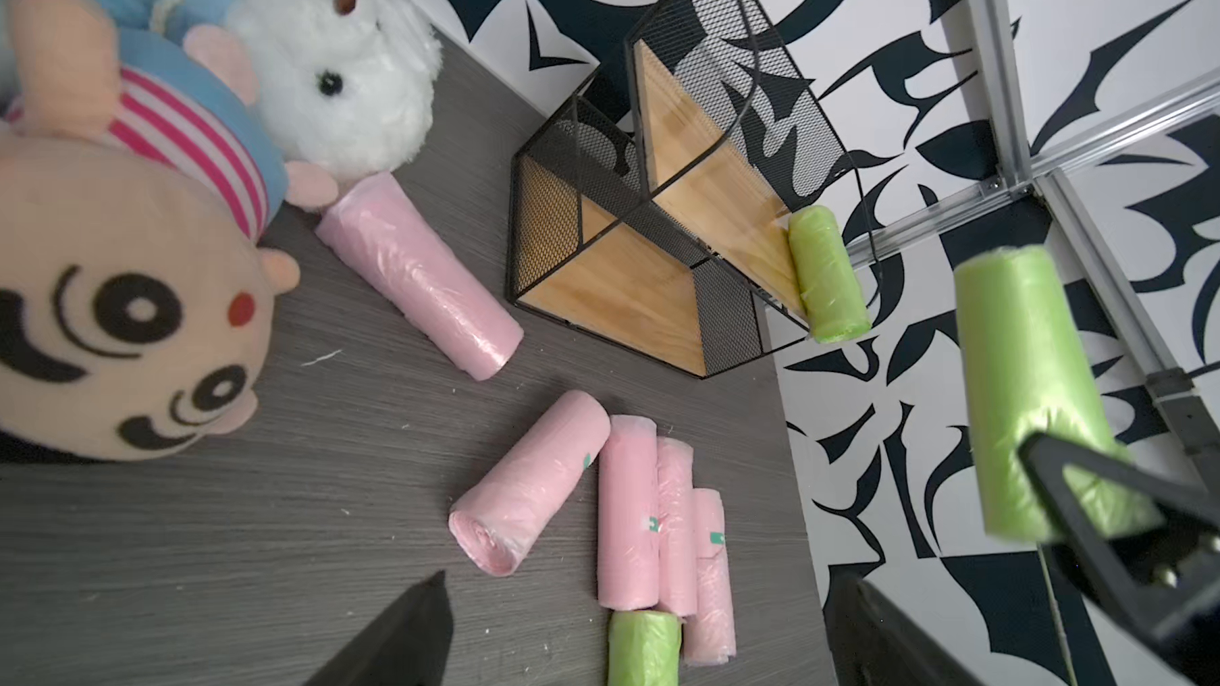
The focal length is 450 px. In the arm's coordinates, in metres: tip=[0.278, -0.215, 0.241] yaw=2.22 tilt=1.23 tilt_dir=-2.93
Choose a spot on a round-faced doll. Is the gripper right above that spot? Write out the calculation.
Round-faced doll: at (111, 298)
Where the gripper would land: (281, 635)
Offset right in the picture ≈ -0.104 m
Offset up in the picture ≈ 0.081 m
Picture right, in the arm's axes = (cos(yaw), sin(yaw)) = (cos(2.22), sin(2.22)) = (-0.605, 0.797)
Picture up, in the arm's axes = (-sin(yaw), cos(yaw)) = (-0.797, -0.605)
Move = offset right × picture right + offset up × picture up = -0.104 × (-0.605, 0.797) + 0.081 × (-0.797, -0.605) = (-0.002, -0.132) m
Target = tip + move = (0.278, -0.215) + (-0.002, -0.132) = (0.276, -0.347) m
Distance to move = √((-0.002)² + (-0.132)²) = 0.132 m
Lined up (within 0.02 m)? 0.132 ≥ 0.02, so no
